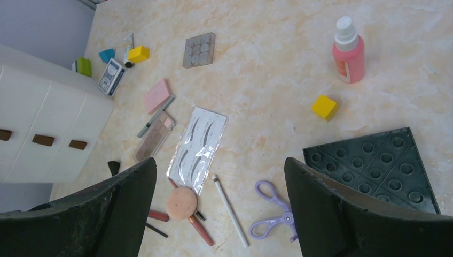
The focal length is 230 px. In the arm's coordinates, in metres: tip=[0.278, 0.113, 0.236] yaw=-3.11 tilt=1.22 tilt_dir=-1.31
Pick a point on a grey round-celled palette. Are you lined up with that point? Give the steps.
Grey round-celled palette: pixel (372, 163)
Where the gripper would land if lowered vertically: (303, 182)
Gap right in the image ≈ 0.090 m
Gap up in the image ≈ 0.021 m
Image right, in the arm's axes = (cos(yaw), sin(yaw)) = (cos(-3.11), sin(-3.11)) = (-1.000, -0.032)
Image up, in the arm's axes = (-sin(yaw), cos(yaw)) = (0.032, -1.000)
Move = gap right · image right + gap up · image up = 0.090 · (-1.000, -0.032) + 0.021 · (0.032, -1.000) = (-0.089, -0.024) m
New position = tip + move = (0.278, 0.113) + (-0.089, -0.024) = (0.189, 0.089) m
Length of the move = √((-0.089)² + (-0.024)²) = 0.092 m
Lined up (within 0.02 m)? 0.092 ≥ 0.02, so no
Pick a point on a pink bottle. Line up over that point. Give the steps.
Pink bottle: pixel (348, 49)
Where the gripper would land if lowered vertically: (303, 182)
Gap right in the image ≈ 0.083 m
Gap up in the image ≈ 0.132 m
Image right, in the arm's axes = (cos(yaw), sin(yaw)) = (cos(-3.11), sin(-3.11)) = (-1.000, -0.032)
Image up, in the arm's axes = (-sin(yaw), cos(yaw)) = (0.032, -1.000)
Move = gap right · image right + gap up · image up = 0.083 · (-1.000, -0.032) + 0.132 · (0.032, -1.000) = (-0.079, -0.135) m
New position = tip + move = (0.278, 0.113) + (-0.079, -0.135) = (0.199, -0.022) m
Length of the move = √((-0.079)² + (-0.135)²) = 0.156 m
Lined up before moving (within 0.02 m)? 0.156 ≥ 0.02, so no
